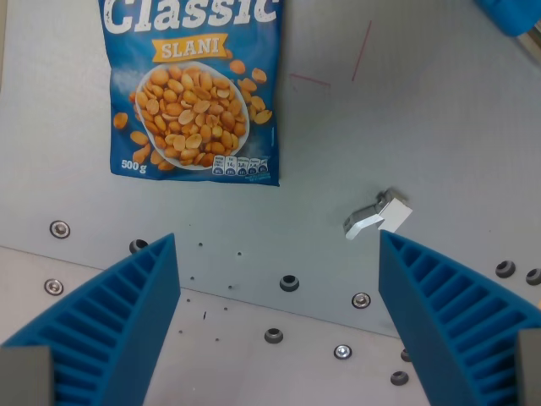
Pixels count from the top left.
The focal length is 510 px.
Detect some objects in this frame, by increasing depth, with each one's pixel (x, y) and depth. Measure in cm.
blue peanut bag: [193, 82], 37.1 cm
small metal bracket: [390, 210], 42.3 cm

